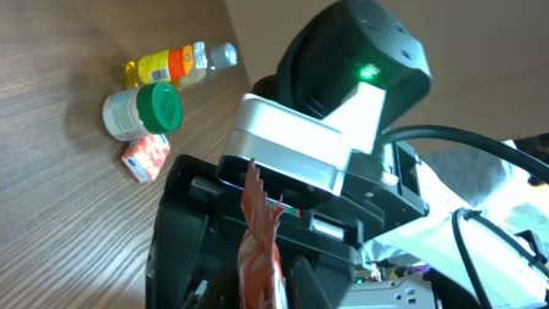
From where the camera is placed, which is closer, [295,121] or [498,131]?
[295,121]

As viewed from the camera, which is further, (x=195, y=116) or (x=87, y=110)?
(x=195, y=116)

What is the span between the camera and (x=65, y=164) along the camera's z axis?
436 millimetres

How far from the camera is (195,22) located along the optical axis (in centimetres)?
76.4

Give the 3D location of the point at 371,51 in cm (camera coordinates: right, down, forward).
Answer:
(4.6, -4.9, 18.7)

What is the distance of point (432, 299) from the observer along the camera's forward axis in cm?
43.2

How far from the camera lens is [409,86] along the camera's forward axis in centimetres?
20.5

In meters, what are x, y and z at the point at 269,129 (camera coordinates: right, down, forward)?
(-0.002, -0.009, 0.134)

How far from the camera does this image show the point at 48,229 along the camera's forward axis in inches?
15.95

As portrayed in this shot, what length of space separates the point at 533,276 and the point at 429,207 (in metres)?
0.14

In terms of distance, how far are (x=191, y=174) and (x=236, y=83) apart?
0.73 metres

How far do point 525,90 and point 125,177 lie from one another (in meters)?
0.81

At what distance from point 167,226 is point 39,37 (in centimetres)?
37.5

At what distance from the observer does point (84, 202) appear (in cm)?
45.5

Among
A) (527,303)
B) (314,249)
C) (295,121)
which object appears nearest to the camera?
(295,121)

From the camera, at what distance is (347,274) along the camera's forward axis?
7.07 inches

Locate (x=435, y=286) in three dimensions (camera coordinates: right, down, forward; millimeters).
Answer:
(175, 144, 439)

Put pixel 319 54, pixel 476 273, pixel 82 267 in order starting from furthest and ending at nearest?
pixel 82 267 > pixel 476 273 > pixel 319 54

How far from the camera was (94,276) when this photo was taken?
453 millimetres

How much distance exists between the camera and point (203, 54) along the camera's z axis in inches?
20.47

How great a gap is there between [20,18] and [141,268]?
0.34 meters

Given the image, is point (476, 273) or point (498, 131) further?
point (498, 131)

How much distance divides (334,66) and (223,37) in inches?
28.42
